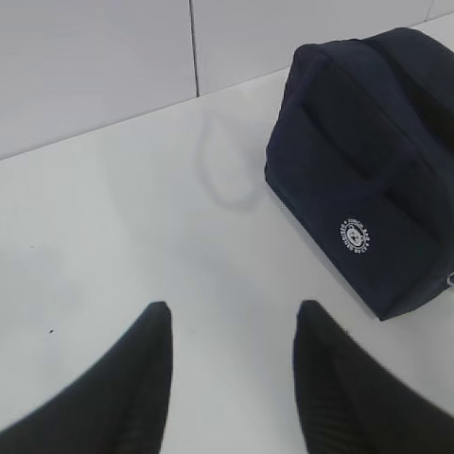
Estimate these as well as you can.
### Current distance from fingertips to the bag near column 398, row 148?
27 cm.

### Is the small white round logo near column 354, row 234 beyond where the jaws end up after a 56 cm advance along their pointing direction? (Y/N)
N.

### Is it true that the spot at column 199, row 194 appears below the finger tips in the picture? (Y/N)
N.

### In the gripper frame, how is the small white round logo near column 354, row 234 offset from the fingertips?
11 cm to the right, 10 cm down and 29 cm forward.

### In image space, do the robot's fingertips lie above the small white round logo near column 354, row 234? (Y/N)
N.

